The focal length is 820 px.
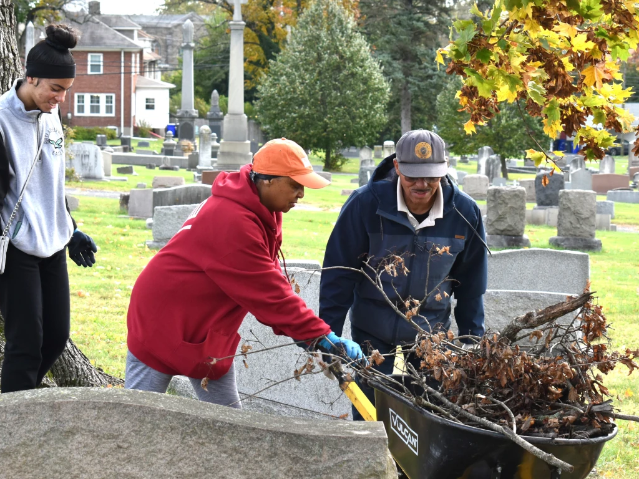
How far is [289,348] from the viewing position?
540 centimetres

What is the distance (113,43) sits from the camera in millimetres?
61570

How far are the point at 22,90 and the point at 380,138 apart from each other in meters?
47.3

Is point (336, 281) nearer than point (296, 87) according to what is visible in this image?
Yes

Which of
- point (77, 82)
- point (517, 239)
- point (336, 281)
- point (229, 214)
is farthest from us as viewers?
point (77, 82)

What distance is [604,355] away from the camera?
2804 mm

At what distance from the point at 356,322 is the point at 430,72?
40.0m

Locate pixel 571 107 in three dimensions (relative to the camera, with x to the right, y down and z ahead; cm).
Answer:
(109, -57, 354)

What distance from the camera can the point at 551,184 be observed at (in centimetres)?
1854

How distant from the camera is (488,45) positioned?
3.22 meters

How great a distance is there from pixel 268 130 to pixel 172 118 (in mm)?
32907

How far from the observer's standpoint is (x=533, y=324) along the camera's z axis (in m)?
2.75

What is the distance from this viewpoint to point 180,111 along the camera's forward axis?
43.1 m

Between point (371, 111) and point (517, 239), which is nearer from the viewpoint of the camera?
point (517, 239)

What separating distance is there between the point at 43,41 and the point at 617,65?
2.49 meters

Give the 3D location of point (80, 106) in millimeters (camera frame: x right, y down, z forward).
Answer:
(-17713, -9840, 60366)

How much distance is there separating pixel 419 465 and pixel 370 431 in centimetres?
52

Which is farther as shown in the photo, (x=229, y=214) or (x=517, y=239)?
(x=517, y=239)

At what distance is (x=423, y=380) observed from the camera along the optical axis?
281 centimetres

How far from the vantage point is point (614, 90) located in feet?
11.4

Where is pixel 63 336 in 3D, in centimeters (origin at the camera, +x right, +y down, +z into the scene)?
(-120, 45, 381)

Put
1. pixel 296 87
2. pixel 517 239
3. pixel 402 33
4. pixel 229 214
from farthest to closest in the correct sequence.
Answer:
pixel 402 33 → pixel 296 87 → pixel 517 239 → pixel 229 214

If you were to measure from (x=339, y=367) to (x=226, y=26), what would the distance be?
56.4m
